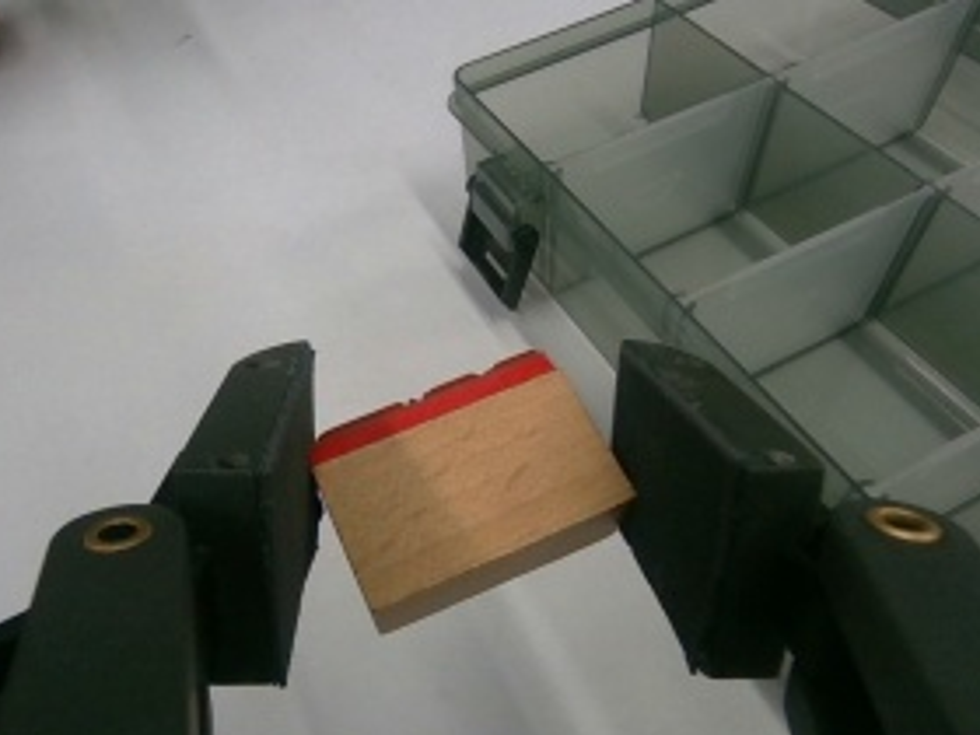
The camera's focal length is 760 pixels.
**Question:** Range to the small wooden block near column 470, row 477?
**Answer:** About 3.5 inches

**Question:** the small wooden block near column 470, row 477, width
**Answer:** About 1.3 inches

